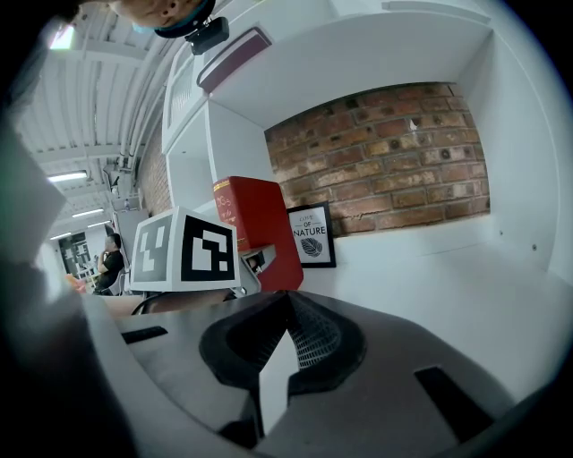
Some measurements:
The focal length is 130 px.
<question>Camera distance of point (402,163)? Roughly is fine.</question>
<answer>About 32 cm.</answer>
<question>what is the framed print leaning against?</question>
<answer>the brick wall</answer>
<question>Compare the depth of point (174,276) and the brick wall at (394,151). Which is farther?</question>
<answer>The brick wall at (394,151).</answer>
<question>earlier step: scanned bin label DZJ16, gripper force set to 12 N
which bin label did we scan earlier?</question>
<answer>The scanned bin label was DZJ16.</answer>
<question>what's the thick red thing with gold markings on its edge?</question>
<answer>a hardcover book</answer>
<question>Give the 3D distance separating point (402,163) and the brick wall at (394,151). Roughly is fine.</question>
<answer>About 4 cm.</answer>
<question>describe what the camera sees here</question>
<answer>A fisheye wrist view of white shelving against brick, with a marker cube, a red book and a framed print, and a person seated in the room behind.</answer>
